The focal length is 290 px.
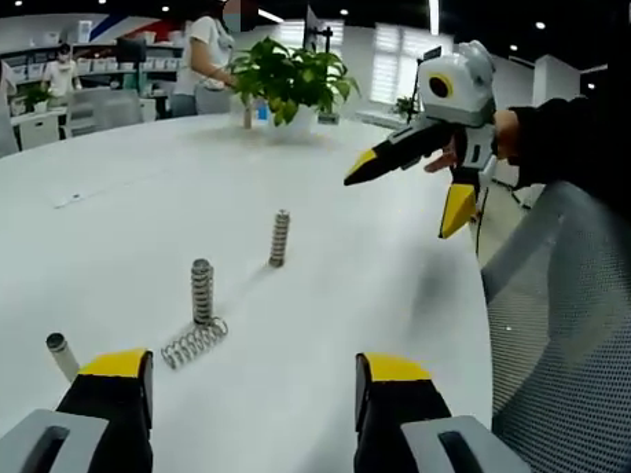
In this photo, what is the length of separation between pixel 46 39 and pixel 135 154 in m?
5.339

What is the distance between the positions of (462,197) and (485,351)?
146 mm

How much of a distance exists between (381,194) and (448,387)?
415mm

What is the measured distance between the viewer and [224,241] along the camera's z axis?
0.320 meters

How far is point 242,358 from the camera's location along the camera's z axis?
190mm

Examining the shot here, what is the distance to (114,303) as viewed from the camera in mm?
200

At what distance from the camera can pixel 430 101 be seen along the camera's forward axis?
265 millimetres

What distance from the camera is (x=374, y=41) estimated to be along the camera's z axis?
4.671 meters

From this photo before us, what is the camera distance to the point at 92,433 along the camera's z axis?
0.141ft

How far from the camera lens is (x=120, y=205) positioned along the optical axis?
1.147ft

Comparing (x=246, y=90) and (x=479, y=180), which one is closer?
(x=479, y=180)

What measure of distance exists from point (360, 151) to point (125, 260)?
0.808 m

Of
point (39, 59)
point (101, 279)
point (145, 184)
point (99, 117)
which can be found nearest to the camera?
point (101, 279)

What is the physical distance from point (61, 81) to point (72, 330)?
4422 mm

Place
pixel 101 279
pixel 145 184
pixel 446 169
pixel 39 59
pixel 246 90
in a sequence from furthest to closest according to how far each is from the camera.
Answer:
pixel 39 59 > pixel 446 169 > pixel 246 90 > pixel 145 184 > pixel 101 279

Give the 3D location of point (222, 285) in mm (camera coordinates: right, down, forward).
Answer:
(-85, 46, 255)

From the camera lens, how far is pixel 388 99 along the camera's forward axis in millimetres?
4933

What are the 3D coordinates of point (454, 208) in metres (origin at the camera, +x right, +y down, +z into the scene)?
(0.111, -0.020, 0.212)

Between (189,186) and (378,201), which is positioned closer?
(189,186)

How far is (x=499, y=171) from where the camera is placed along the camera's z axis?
456.0 centimetres

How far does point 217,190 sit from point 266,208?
0.317 ft

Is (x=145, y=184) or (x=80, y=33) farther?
(x=80, y=33)

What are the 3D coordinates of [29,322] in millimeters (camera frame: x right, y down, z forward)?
(-229, 78, 144)
